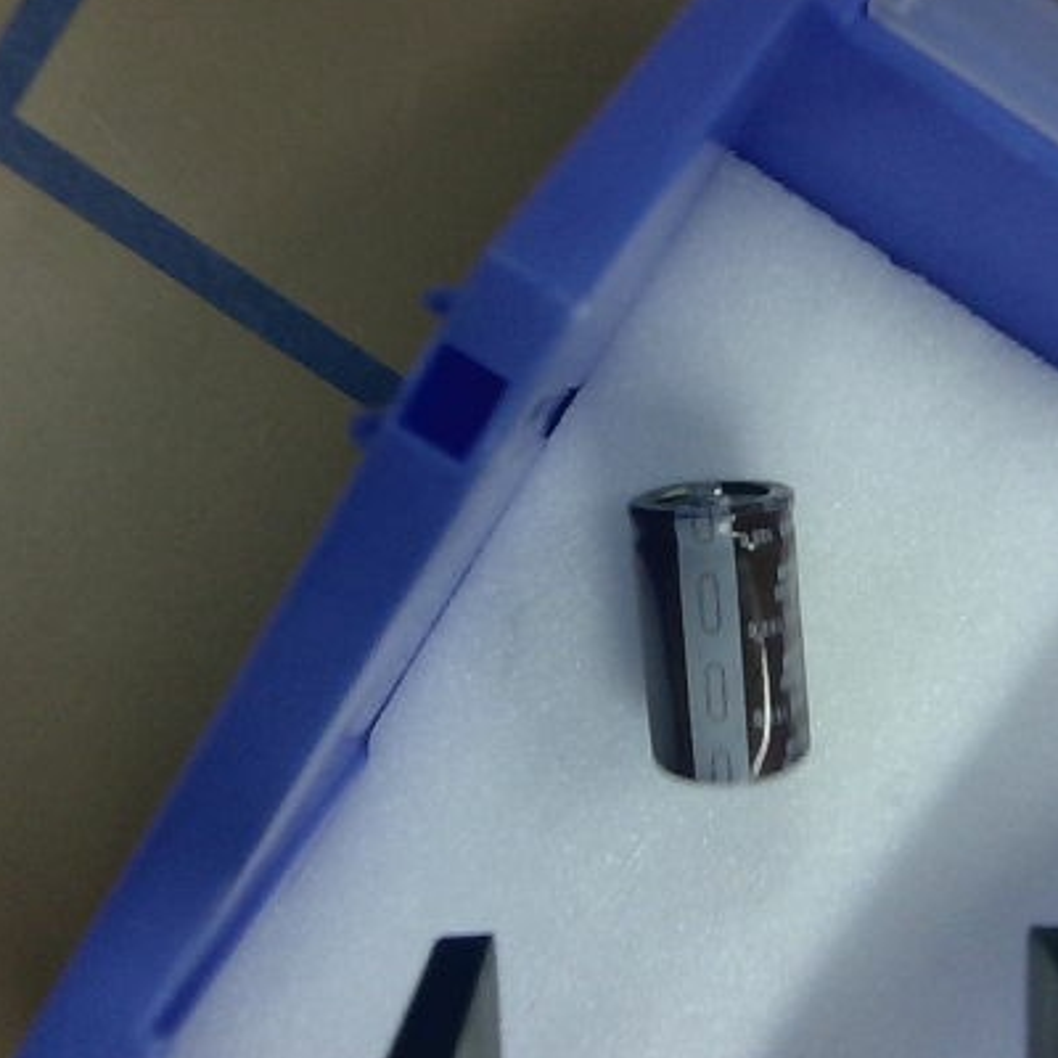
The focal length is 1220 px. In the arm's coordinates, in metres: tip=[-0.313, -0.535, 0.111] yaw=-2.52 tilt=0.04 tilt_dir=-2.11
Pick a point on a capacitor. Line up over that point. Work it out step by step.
Capacitor: at (718, 543)
Going straight down, the gripper lands at: (705, 768)
Error right in the picture ≈ 0.001 m
Error up in the picture ≈ 0.052 m
Picture right, in the arm's axes = (cos(yaw), sin(yaw)) = (cos(-2.52), sin(-2.52)) = (-0.813, -0.582)
Picture up, in the arm's axes = (-sin(yaw), cos(yaw)) = (0.582, -0.813)
Move = error right × picture right + error up × picture up = 0.001 × (-0.813, -0.582) + 0.052 × (0.582, -0.813) = (0.029, -0.043) m
Target = tip + move = (-0.313, -0.535) + (0.029, -0.043) = (-0.284, -0.578) m
Distance to move = √(0.029² + (-0.043)²) = 0.052 m
Already lined up (within 0.02 m)? 0.052 ≥ 0.02, so no
